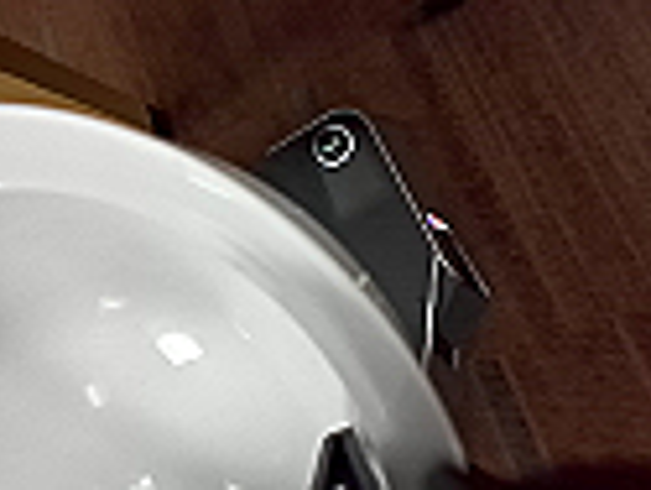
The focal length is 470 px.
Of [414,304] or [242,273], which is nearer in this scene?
[242,273]

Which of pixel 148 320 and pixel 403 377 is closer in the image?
pixel 403 377

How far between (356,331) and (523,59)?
0.814 m

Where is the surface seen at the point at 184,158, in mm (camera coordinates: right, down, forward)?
(-39, -24, 130)

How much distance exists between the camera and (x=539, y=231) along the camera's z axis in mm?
785

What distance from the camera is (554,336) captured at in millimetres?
773

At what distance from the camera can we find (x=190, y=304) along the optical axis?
18.0 cm

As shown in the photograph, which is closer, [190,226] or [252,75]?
[190,226]

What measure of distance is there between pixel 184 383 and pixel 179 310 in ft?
0.095

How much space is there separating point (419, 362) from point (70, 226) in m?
0.465

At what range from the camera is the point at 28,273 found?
0.173 metres

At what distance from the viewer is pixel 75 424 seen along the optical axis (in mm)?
178

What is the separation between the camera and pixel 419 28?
86.7 centimetres

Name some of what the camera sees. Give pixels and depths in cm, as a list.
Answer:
- big glossy white bowl (96, 325): 18.1 cm

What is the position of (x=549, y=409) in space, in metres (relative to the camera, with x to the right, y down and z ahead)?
(0.361, 0.266, 0.772)

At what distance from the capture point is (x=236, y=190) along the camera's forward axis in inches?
5.12

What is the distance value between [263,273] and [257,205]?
20 mm

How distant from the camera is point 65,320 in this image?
0.180 metres
